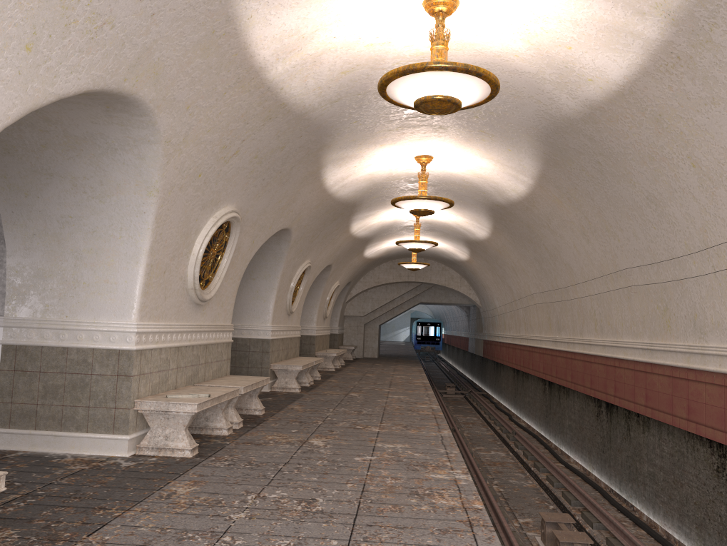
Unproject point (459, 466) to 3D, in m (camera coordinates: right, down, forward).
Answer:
(0.90, 1.82, 5.96)

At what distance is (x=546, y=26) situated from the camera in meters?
5.38

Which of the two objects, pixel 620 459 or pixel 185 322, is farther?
pixel 620 459

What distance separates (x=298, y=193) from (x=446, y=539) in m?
6.47

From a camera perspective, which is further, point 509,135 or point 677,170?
point 509,135

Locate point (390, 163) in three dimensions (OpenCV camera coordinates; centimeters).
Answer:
(44, -179, 1035)

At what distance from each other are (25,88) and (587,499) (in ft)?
25.7

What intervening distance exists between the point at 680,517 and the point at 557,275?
5412 mm

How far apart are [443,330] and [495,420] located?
34.7 m

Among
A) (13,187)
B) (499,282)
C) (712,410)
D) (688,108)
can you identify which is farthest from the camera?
(499,282)

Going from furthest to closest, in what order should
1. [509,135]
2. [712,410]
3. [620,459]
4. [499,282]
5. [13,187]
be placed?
[499,282], [620,459], [509,135], [712,410], [13,187]

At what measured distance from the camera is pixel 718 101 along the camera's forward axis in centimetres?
484

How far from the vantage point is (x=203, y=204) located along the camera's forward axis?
6.77 metres

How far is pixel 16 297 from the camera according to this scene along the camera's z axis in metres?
6.02

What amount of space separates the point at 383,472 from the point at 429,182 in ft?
23.6

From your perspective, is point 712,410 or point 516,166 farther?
point 516,166

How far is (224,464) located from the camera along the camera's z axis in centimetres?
565

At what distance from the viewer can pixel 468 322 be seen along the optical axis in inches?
1205

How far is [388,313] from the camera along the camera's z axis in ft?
87.7

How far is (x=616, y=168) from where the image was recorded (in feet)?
23.2

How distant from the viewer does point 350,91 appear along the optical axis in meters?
6.94

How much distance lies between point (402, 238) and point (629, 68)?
13.8 meters

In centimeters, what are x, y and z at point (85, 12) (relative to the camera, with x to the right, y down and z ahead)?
(-158, -148, 361)
